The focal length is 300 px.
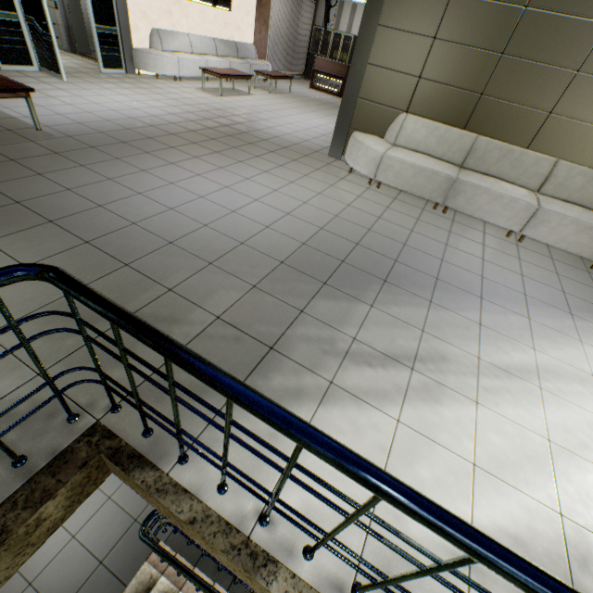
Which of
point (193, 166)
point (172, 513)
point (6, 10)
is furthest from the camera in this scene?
point (6, 10)

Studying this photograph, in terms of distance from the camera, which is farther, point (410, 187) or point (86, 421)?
point (410, 187)

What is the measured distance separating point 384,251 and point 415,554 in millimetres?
2896

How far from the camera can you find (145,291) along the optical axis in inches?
94.7

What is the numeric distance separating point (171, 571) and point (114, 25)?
1162 centimetres

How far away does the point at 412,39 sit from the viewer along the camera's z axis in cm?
468

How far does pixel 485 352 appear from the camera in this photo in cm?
264

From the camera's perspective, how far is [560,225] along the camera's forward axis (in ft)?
14.2

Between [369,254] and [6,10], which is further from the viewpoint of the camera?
[6,10]

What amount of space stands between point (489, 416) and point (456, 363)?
1.49 ft

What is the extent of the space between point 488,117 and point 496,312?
357 centimetres

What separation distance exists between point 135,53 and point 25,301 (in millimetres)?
9499

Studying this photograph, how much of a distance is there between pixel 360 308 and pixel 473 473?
4.75 ft

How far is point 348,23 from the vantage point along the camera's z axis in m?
14.4

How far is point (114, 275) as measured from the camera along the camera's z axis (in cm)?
247

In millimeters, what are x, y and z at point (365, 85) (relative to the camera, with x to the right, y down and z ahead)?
(1231, -3760, 5289)

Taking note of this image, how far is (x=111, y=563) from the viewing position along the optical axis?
12.1ft

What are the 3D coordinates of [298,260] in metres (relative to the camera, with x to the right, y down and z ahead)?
(0.02, -0.38, 3.14)

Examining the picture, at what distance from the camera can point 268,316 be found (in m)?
2.46

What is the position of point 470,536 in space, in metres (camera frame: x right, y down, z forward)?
(0.40, 0.56, 0.69)

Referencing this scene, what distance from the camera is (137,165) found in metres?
4.12

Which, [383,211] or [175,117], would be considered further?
[175,117]

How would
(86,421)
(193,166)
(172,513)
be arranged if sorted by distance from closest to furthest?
1. (172,513)
2. (86,421)
3. (193,166)
